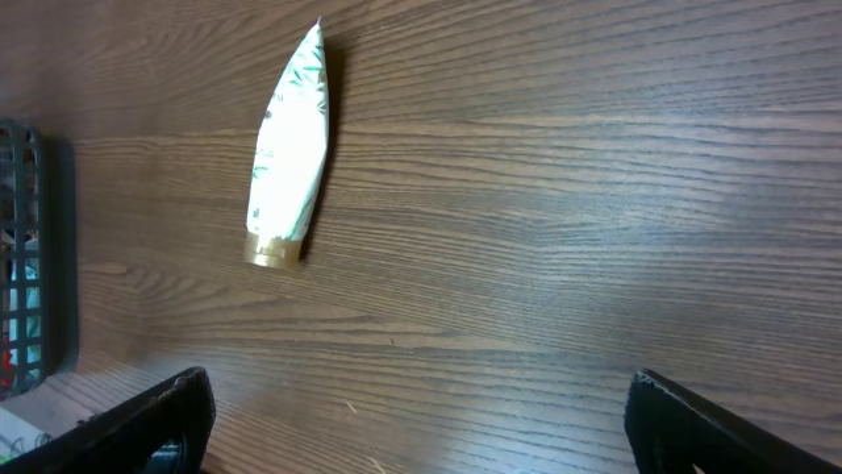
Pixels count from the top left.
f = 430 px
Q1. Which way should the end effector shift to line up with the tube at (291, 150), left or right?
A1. Left

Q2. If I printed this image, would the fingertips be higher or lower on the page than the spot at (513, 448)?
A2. Higher

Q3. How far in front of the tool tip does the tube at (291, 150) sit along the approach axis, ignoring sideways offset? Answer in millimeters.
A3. 285 millimeters

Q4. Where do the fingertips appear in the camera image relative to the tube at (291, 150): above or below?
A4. Below

